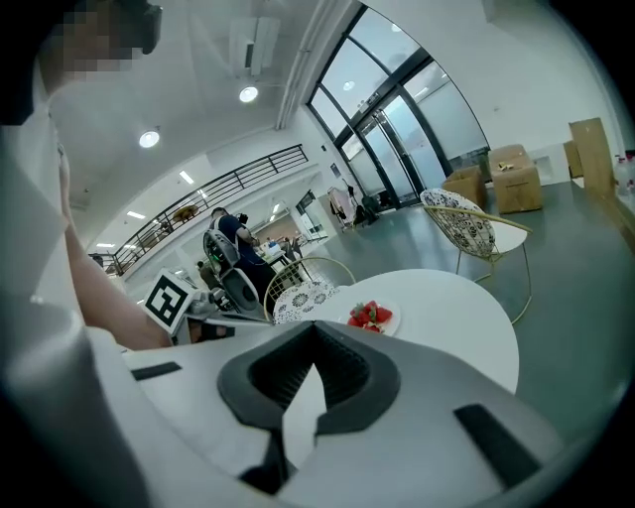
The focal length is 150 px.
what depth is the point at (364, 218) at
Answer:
The z-distance from the camera to the point at (364, 218) is 385 cm.
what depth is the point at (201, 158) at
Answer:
The z-distance from the camera to the point at (201, 158) is 362 cm.
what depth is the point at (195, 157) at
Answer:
The z-distance from the camera to the point at (195, 157) is 346 cm.
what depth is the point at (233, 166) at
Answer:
The z-distance from the camera to the point at (233, 166) is 404 cm.
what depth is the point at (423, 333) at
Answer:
The z-distance from the camera to the point at (423, 333) is 18 cm.
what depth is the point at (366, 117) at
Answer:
The z-distance from the camera to the point at (366, 117) is 281 cm.
